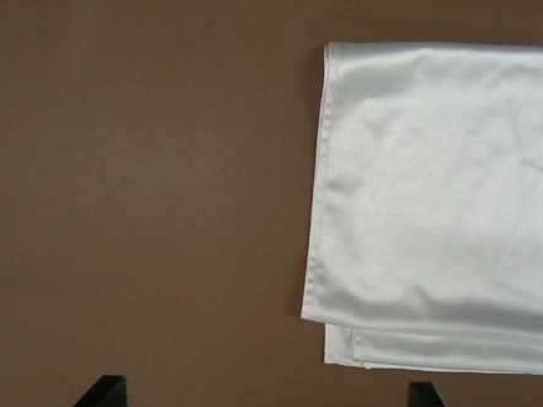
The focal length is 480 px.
Determine the distance from pixel (61, 381) to pixel (465, 142). I need it in cm. -> 53.7 centimeters
Tell me how far into the scene pixel (424, 120) sits, measured from the camera. I need it in cm. -> 52.2 centimeters
I'm checking: pixel (61, 381) further than 100 centimeters from the camera? -> Nope
I want to know how far pixel (313, 286) is from the camera. I need it in cm. -> 52.6 centimeters
camera to pixel (85, 372) distance pls
I need it in cm. -> 55.9 centimeters
Estimate the distance that separates pixel (85, 372) and pixel (313, 286). I need it in cm. -> 28.4 centimeters
